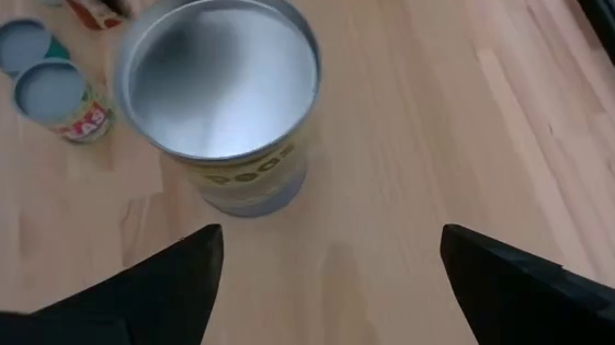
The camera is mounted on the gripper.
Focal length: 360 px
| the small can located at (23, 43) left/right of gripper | left |
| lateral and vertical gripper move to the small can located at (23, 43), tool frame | 29.9 centimeters left, 5.8 centimeters up |
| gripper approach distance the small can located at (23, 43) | 29.0 centimeters |
